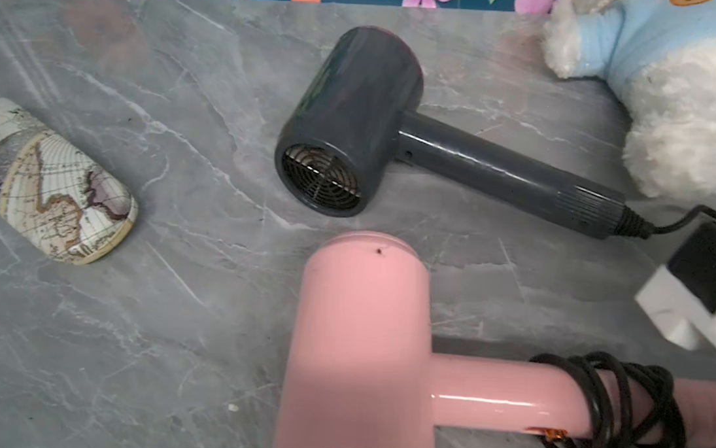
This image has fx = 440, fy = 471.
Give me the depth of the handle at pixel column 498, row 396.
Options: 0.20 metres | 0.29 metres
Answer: 0.20 metres
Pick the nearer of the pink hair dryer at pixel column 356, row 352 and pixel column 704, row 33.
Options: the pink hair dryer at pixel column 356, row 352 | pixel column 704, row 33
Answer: the pink hair dryer at pixel column 356, row 352
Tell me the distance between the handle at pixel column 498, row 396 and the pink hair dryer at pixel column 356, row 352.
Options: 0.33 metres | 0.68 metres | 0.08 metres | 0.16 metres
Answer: 0.08 metres
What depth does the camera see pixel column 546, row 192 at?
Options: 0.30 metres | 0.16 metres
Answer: 0.30 metres
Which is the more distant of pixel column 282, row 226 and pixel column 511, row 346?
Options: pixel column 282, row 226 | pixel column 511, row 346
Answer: pixel column 282, row 226
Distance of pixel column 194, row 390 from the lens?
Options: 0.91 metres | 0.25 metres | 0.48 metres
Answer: 0.25 metres
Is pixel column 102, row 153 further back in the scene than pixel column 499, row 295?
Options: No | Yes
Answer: Yes
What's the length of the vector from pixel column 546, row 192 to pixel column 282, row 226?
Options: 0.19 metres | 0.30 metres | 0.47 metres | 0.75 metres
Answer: 0.19 metres
